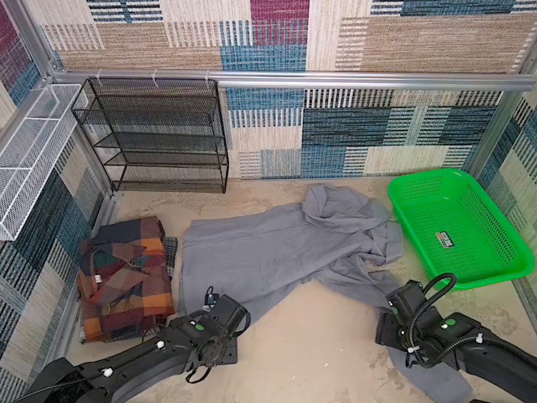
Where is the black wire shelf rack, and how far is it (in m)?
(146, 136), 1.132 m
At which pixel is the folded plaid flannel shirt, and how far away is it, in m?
(125, 267), 0.917 m
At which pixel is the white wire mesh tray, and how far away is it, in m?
(2, 204), 0.720 m
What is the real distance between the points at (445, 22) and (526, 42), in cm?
22.5
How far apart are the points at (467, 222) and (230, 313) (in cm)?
78.2
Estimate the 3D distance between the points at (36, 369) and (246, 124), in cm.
82.4
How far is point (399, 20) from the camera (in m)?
0.89
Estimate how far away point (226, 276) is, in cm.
101.4
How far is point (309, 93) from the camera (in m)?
1.04
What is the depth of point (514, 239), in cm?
98.1
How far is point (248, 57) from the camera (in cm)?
94.8
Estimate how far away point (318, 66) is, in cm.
97.6
